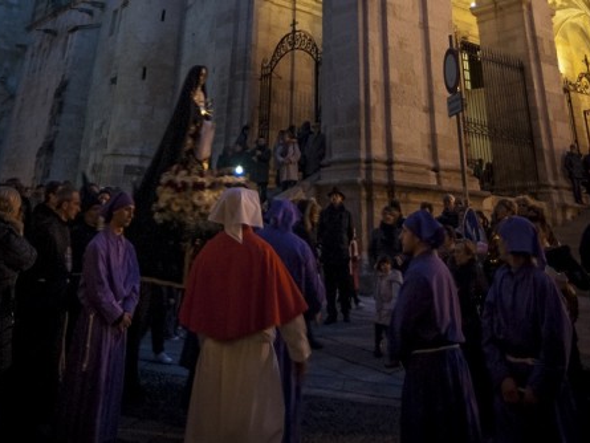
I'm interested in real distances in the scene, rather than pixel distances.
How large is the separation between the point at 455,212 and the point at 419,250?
5.12 m

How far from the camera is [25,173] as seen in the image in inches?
825

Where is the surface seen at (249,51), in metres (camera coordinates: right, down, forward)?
(-1.54, -5.72, 14.34)

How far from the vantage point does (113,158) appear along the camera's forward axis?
15812 millimetres

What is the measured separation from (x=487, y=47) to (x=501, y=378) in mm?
15309

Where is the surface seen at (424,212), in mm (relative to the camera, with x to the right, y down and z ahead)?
(827, -55, 2855)

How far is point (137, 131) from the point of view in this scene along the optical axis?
16.1 metres

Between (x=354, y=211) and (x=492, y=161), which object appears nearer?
(x=354, y=211)

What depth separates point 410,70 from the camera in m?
10.4

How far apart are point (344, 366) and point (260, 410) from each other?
262 cm

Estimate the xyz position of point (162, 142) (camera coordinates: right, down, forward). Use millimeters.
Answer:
(-1415, -837, 4450)

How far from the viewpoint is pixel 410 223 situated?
9.27ft

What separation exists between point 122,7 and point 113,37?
1.40 meters

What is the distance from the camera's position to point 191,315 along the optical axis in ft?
7.61

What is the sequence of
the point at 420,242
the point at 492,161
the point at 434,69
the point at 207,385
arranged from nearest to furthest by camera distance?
the point at 207,385
the point at 420,242
the point at 434,69
the point at 492,161

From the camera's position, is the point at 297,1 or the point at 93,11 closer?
the point at 297,1

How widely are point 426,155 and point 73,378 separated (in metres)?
9.11

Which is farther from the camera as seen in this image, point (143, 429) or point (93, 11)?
point (93, 11)

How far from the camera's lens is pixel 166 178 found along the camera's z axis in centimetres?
406

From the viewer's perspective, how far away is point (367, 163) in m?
9.44

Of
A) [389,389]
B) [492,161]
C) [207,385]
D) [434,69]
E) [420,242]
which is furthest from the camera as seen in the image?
[492,161]

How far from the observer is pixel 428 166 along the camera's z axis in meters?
10.0

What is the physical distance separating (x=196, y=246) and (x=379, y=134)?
675cm
